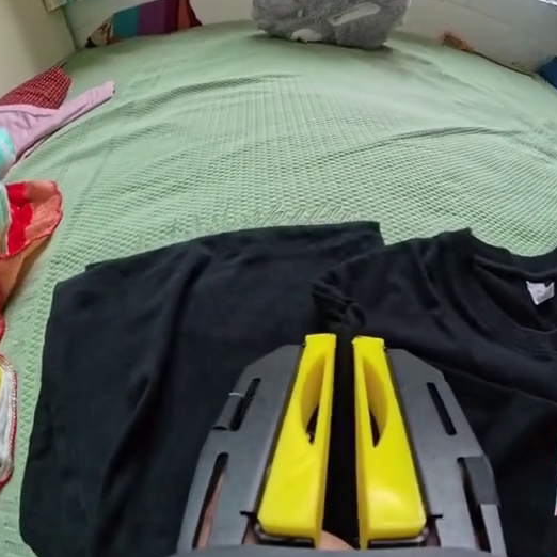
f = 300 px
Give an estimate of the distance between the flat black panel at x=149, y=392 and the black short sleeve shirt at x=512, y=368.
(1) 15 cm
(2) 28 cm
2
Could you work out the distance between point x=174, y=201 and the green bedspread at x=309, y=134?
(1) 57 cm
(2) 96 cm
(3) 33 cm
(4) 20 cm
4
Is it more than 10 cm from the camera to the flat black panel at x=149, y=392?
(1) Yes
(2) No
1
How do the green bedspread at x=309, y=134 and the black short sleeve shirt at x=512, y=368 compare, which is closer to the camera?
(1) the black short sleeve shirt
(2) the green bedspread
1
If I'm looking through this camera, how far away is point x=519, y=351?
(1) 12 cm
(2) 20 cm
2
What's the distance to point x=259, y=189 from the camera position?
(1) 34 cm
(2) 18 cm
1
